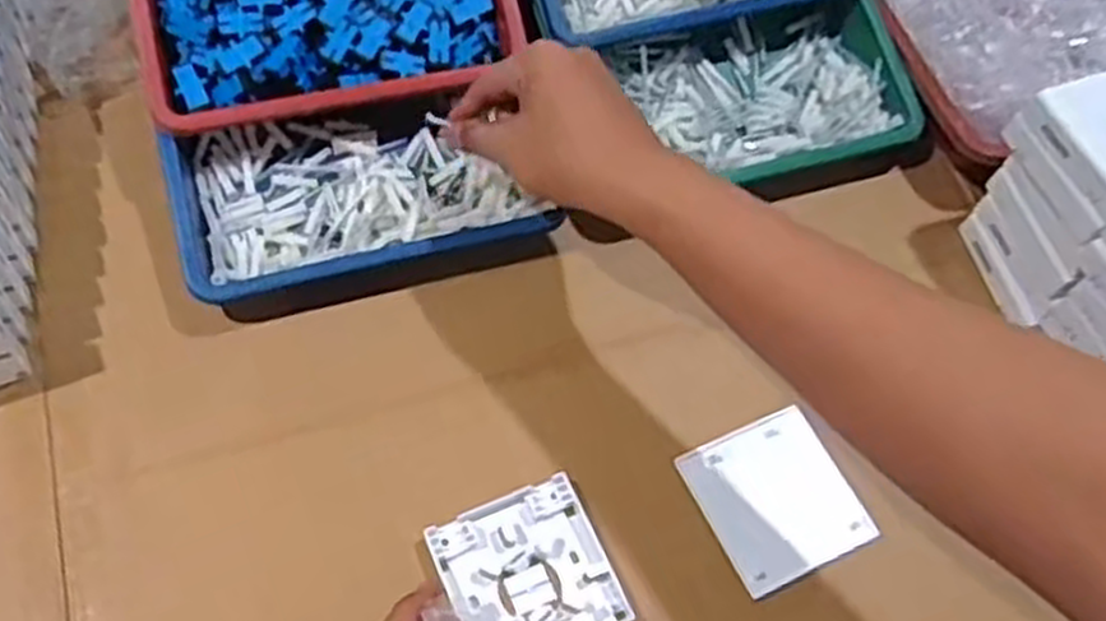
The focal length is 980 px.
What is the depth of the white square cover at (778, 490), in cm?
56.4
